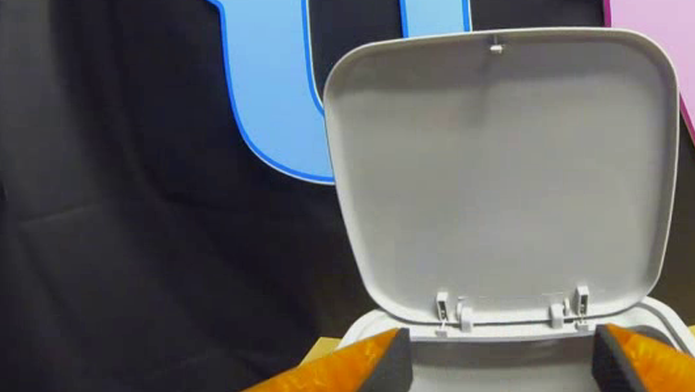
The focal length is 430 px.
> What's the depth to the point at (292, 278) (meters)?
0.58 meters.
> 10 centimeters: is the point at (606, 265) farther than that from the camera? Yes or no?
Yes.
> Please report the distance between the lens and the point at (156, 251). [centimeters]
65 centimeters.
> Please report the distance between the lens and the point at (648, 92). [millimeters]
166 millimeters.
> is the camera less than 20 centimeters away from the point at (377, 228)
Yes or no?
No.
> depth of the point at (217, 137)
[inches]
20 inches.
